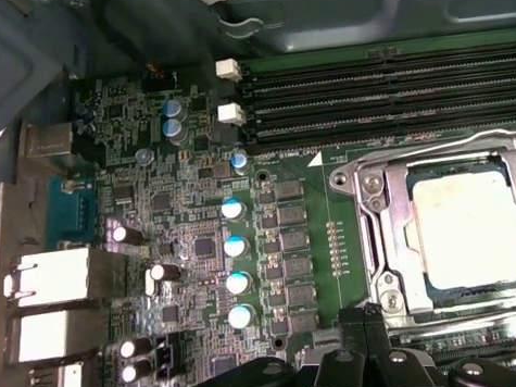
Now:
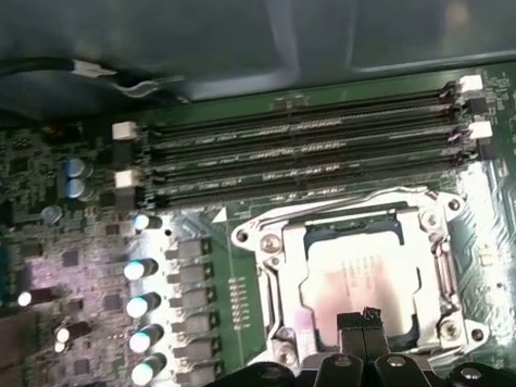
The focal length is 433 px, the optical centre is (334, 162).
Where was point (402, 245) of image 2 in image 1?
[509, 186]
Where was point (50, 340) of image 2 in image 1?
[138, 285]
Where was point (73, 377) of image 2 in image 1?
[161, 325]
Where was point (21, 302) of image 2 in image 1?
[114, 238]
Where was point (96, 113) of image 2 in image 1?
[191, 61]
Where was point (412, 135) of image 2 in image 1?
[507, 83]
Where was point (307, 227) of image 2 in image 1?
[409, 169]
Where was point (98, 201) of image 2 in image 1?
[191, 145]
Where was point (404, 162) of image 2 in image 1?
[501, 107]
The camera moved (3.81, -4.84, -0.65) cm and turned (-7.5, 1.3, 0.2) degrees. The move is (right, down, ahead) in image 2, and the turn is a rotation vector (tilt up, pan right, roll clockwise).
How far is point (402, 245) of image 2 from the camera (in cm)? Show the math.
In image 1: (509, 186)
Lens distortion: small
Without the rotation = (509, 186) rotated by (7.5, -1.3, -0.2) degrees = (498, 129)
Parallax in y = 129 − 245 = -116 px
Pixels from centre = 129 − 162 = -33 px
Depth = (focal length × move down − pixels from centre × move ahead) ÷ parallax = (433 × (-4.84) − (-33) × (-0.65)) ÷ (-116) = (-2095.72 − 21.45) ÷ (-116) = -2117.17 ÷ (-116) = 18.3 cm
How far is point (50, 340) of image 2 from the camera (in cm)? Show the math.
In image 1: (138, 285)
Lens distortion: small
Without the rotation = (138, 285) rotated by (7.5, -1.3, -0.2) degrees = (132, 227)
Parallax in y = 227 − 340 = -113 px
Pixels from centre = 227 − 162 = 65 px
Depth = (focal length × move down − pixels from centre × move ahead) ÷ parallax = (433 × (-4.84) − 65 × (-0.65)) ÷ (-113) = (-2095.72 − (-42.25)) ÷ (-113) = -2053.47 ÷ (-113) = 18.2 cm
